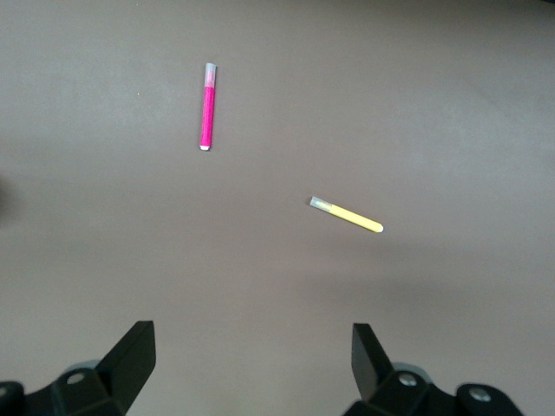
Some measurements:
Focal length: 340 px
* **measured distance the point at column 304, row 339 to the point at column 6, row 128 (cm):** 61
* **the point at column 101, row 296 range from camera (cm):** 58
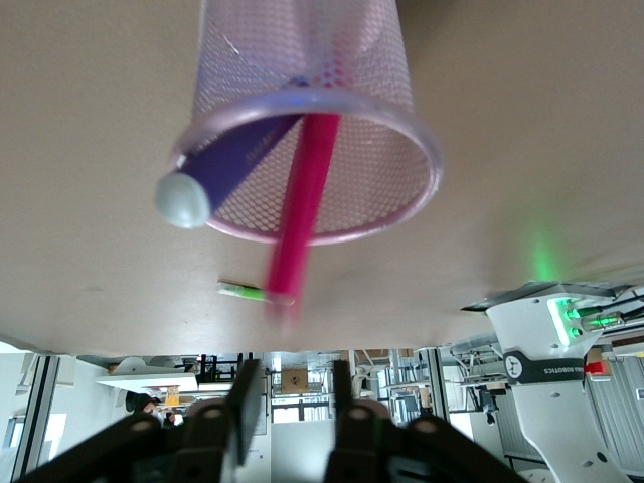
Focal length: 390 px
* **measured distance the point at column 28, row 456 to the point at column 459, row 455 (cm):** 120
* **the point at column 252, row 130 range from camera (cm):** 11
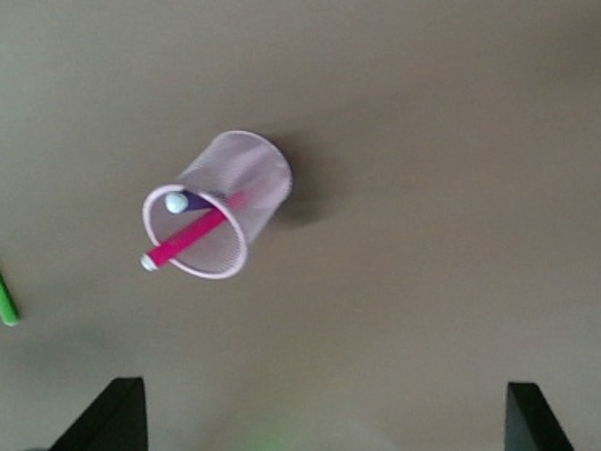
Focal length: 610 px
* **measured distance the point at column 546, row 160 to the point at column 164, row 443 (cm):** 71
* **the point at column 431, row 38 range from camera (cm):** 42
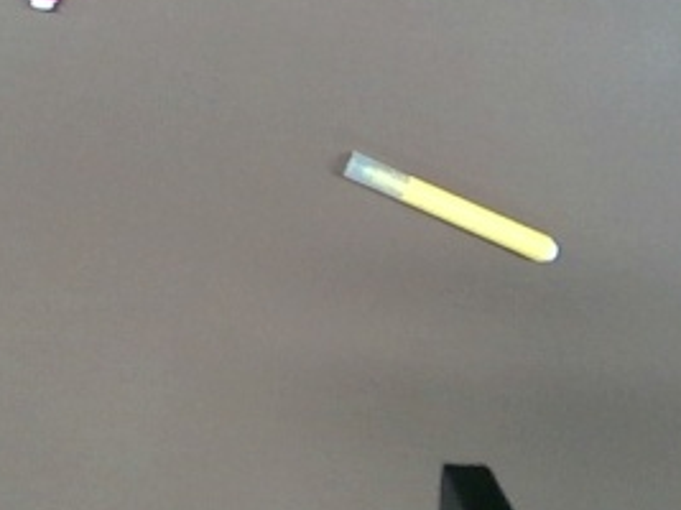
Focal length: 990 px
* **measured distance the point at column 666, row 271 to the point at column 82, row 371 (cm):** 35
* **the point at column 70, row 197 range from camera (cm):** 56
